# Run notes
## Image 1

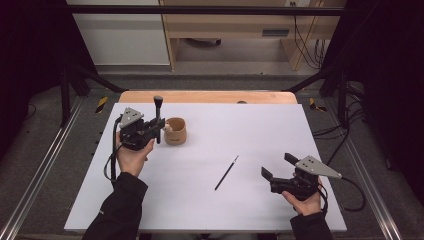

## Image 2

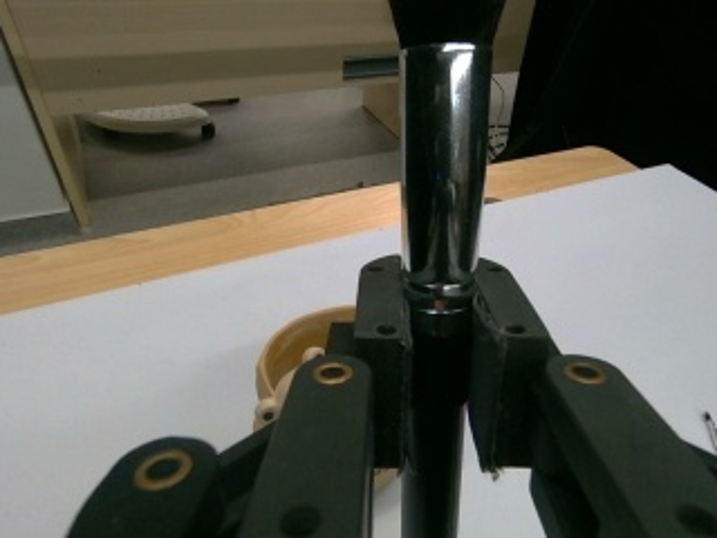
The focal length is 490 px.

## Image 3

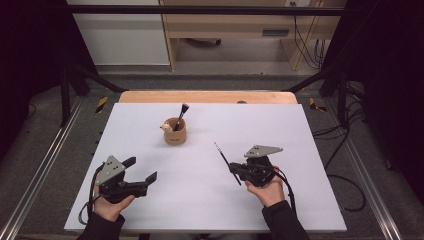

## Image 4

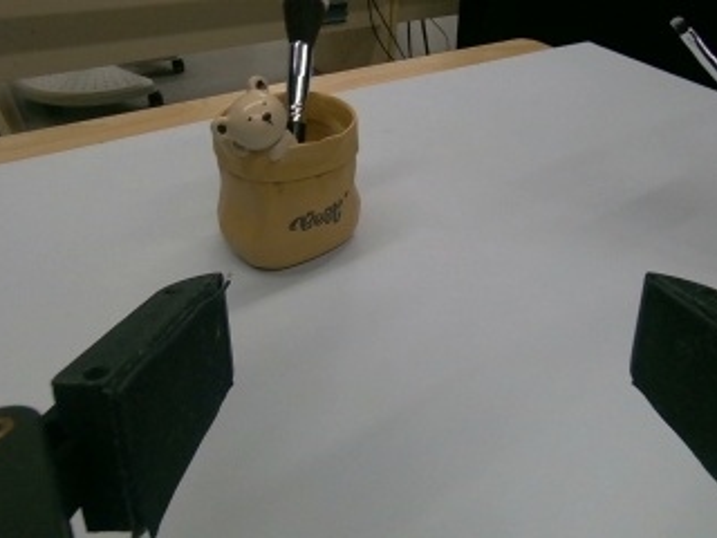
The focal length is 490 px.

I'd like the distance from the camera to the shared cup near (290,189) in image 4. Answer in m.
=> 0.25
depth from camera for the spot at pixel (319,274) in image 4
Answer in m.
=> 0.29
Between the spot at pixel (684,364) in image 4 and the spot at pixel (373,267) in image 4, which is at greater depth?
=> spot at pixel (373,267) in image 4
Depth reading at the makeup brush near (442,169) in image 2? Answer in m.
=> 0.08
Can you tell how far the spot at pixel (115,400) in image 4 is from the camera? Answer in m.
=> 0.06
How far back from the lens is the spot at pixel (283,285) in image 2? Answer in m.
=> 0.37
